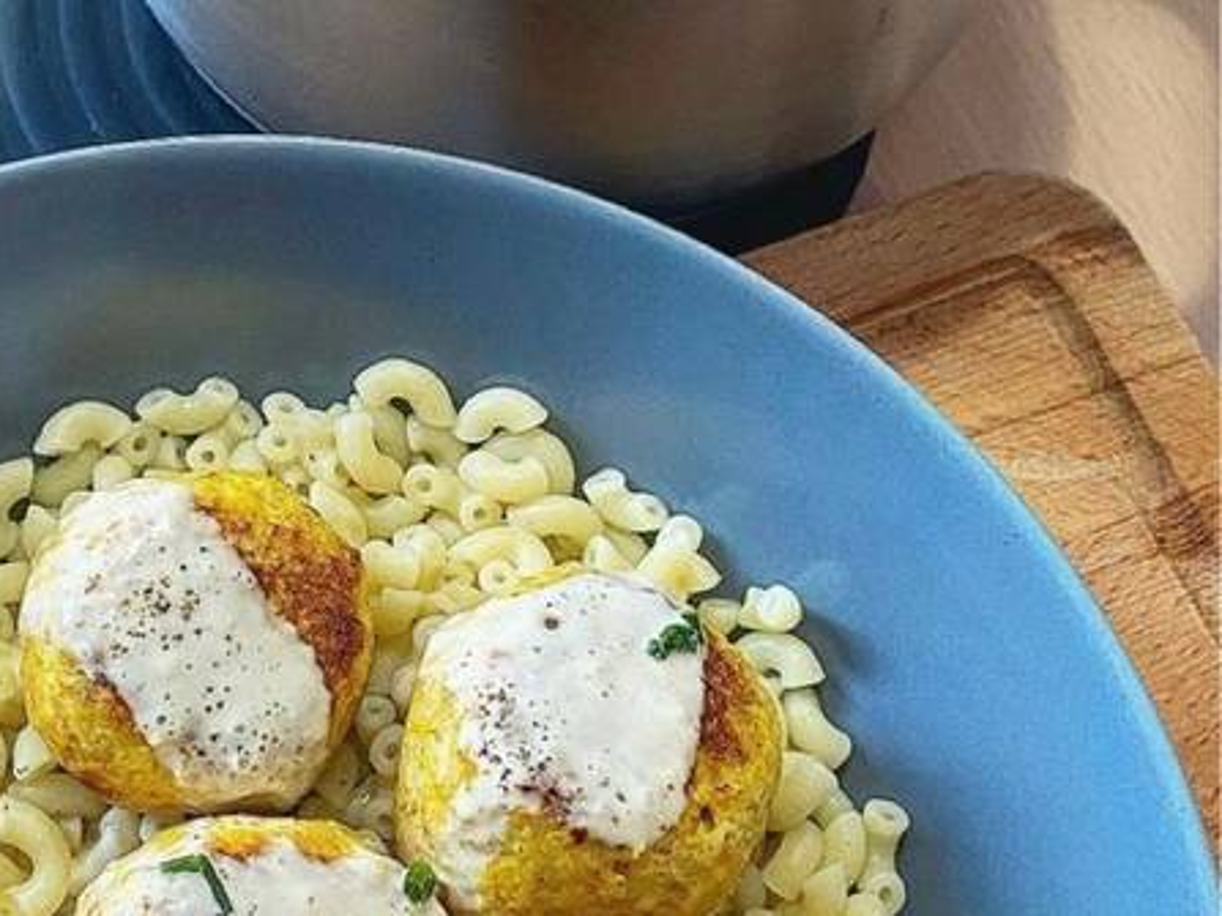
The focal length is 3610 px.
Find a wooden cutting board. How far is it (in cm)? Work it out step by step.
Pixel: (1056, 400)
Edges: (919, 198), (1220, 810)
Size in the image = sqrt((1220 - 919)**2 + (810 - 198)**2) = 682 px
Physical size ~ 10.2 cm
Depth = focal length * physical size / size in the image = 3610 * 10.2 / 682 = 54.0 cm
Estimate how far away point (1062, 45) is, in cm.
58.9
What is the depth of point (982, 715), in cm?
49.6
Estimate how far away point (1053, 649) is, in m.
0.49
